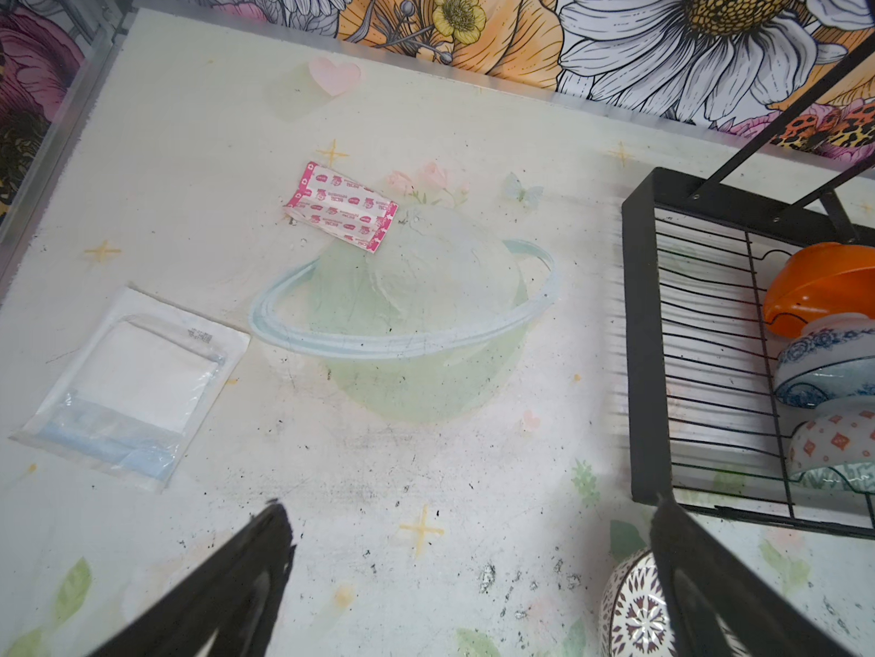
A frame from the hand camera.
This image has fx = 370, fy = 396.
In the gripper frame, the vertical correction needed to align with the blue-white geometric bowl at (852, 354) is 69 mm down.
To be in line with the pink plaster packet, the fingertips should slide 127 mm to the left.
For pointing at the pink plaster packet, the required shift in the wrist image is up.
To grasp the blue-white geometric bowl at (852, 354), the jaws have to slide right.
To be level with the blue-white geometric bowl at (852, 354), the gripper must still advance 185 mm.
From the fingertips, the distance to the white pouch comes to 296 mm.
